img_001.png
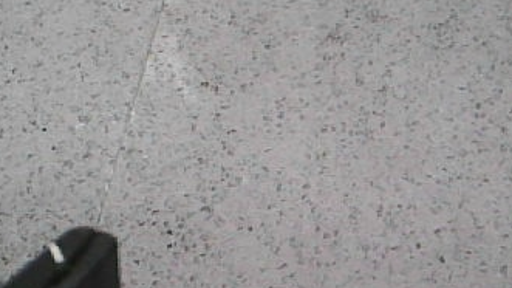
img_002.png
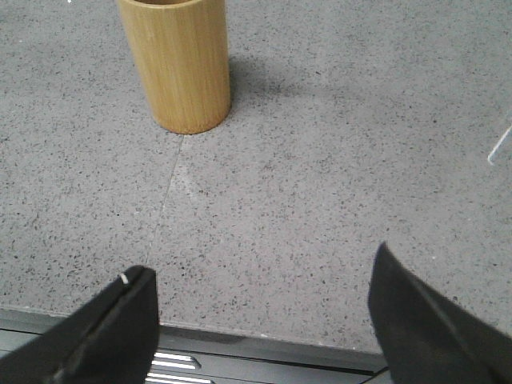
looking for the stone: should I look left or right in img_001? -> left
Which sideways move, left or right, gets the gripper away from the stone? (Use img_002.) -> right
